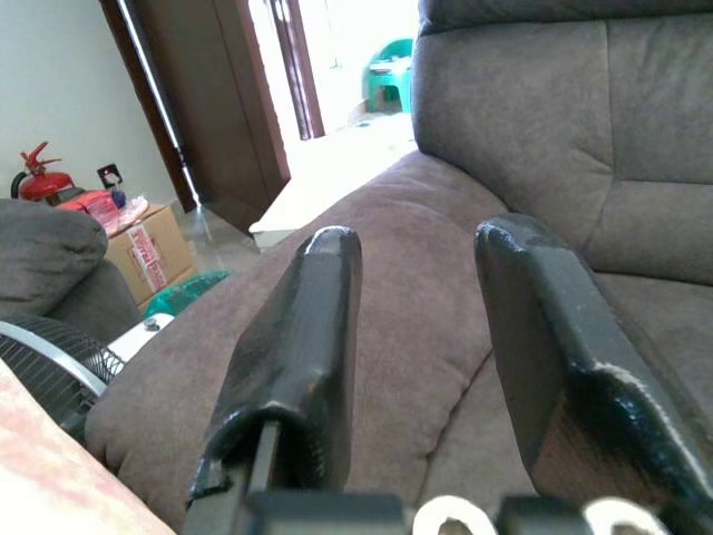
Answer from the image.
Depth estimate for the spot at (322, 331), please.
6.2 cm

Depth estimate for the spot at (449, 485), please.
38.3 cm

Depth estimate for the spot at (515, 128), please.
60.4 cm

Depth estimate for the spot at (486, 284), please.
9.4 cm

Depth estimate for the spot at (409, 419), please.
37.8 cm

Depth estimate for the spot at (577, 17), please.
57.3 cm

